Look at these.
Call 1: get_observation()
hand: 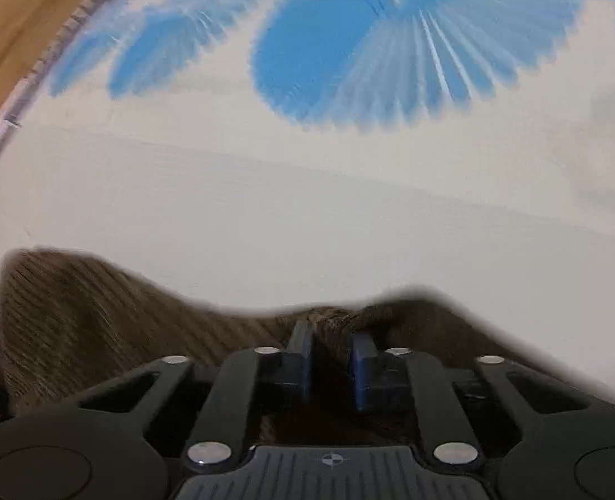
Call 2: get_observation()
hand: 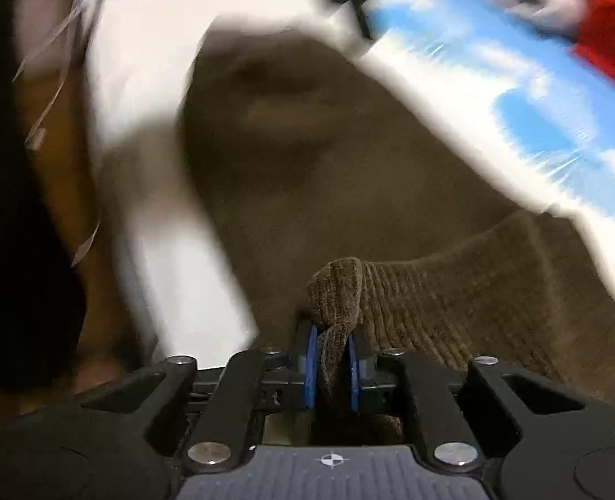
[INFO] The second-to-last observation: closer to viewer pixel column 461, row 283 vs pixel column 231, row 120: pixel column 461, row 283
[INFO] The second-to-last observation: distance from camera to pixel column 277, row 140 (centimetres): 28.4
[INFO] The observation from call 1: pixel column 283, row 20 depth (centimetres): 34.6
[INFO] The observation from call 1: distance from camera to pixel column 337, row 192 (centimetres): 24.2
